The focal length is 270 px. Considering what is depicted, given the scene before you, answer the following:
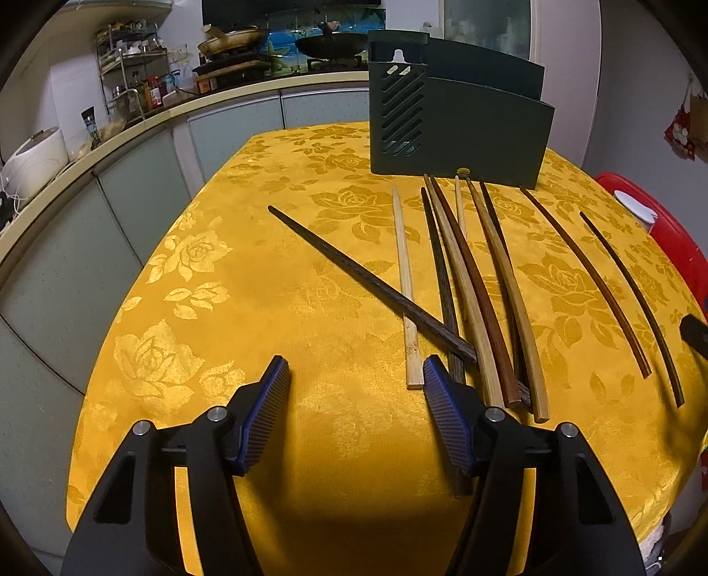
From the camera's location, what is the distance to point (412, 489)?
0.288ft

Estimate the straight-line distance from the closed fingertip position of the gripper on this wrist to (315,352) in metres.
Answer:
0.02

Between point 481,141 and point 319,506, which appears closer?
point 319,506

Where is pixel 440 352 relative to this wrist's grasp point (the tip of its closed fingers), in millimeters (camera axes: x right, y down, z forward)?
(44, -5, 1)

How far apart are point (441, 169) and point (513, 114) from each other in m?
0.11

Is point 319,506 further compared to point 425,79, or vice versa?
point 425,79

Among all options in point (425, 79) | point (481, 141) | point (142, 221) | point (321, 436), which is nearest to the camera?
point (321, 436)

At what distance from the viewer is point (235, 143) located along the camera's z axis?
0.82 m

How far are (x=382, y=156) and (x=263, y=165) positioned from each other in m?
0.17

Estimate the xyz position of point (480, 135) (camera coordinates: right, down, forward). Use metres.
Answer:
(0.134, -0.167, 0.230)

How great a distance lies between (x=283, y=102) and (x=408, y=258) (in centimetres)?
88.5

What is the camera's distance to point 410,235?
0.20 m

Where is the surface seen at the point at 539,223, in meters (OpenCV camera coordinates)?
(0.182, -0.069, 0.215)

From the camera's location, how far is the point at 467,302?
0.14 metres

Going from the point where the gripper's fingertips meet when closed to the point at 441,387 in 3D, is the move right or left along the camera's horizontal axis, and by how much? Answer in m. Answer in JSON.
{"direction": "right", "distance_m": 0.033}

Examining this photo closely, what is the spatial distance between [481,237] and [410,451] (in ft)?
0.55

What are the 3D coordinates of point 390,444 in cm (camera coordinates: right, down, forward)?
(1.5, 6.3, 10.2)

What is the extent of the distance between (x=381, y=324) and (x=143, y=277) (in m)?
0.20

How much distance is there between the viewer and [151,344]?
0.449 ft

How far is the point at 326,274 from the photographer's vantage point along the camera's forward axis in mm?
174

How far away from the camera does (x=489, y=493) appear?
0.141 ft

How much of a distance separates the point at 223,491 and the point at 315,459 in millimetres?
61

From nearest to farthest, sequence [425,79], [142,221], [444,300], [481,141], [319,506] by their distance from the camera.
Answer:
1. [319,506]
2. [444,300]
3. [425,79]
4. [481,141]
5. [142,221]

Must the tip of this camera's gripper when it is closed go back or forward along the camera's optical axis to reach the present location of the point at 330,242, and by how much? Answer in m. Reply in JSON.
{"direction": "forward", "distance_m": 0.066}

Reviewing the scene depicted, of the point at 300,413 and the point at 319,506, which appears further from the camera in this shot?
the point at 300,413

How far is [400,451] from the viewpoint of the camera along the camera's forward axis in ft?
0.33

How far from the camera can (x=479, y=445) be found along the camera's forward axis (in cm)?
6.1
